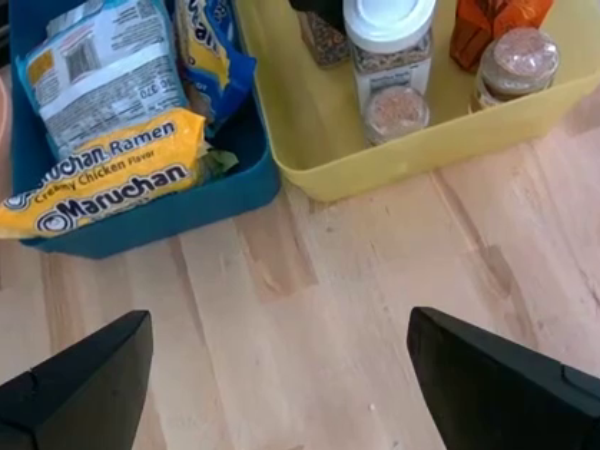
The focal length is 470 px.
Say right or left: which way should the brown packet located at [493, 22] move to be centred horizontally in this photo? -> left
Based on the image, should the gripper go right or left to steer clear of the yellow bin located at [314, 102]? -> left
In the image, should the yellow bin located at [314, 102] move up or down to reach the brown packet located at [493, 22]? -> up
